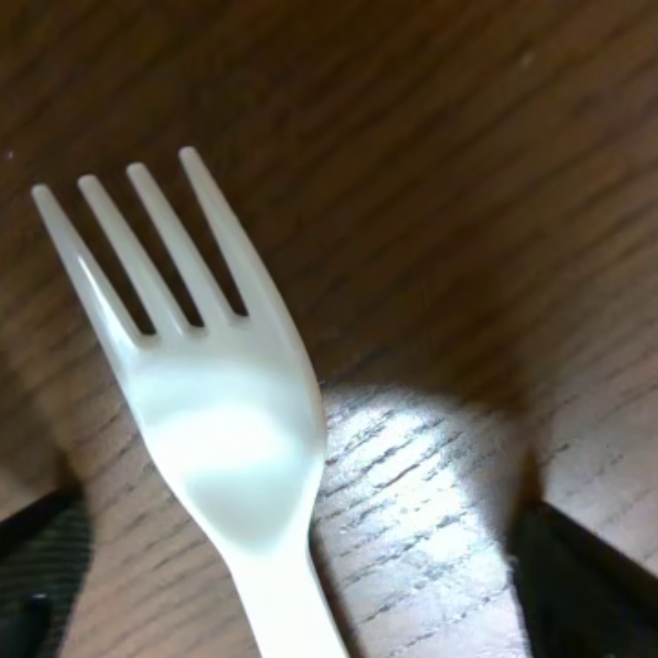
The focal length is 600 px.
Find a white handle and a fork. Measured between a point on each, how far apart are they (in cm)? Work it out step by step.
White handle: at (278, 587), depth ≈ 9.7 cm
Fork: at (218, 384), depth ≈ 8.0 cm
Difference across the image ≈ 3.6 cm
Depth difference = 9.7 − 8.0 = 1.7 cm
Straight-line distance = √(difference across the image² + depth difference²) = √(3.6² + 1.7²) = 4.0 cm
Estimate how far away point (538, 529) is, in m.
0.086
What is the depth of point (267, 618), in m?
0.100
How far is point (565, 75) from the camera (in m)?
0.065
